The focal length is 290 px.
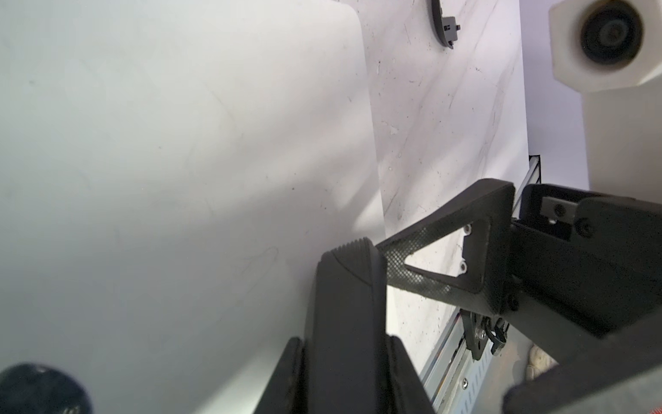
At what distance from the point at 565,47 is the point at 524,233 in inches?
3.28

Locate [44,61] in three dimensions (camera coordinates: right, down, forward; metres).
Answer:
(-0.067, -0.032, 0.070)

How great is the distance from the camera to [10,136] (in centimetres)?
6.8

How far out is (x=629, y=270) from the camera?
0.335 ft

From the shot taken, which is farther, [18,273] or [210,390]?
[210,390]

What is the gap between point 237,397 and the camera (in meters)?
0.115

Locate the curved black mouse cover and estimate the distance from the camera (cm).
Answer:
(448,27), 23.6 cm

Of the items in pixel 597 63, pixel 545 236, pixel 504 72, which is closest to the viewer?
pixel 597 63

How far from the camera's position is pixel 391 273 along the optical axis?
0.132 meters

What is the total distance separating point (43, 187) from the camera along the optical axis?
0.072 m

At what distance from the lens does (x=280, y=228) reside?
12.1cm

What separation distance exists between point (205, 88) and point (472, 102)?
284 millimetres

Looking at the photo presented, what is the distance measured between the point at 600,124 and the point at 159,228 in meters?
0.160

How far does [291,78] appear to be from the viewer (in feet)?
0.391

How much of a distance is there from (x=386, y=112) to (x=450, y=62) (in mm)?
116

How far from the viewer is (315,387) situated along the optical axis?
0.237 ft

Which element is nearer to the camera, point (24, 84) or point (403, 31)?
point (24, 84)

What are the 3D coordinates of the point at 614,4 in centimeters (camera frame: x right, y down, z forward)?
(9.0, -6.0, 8.4)
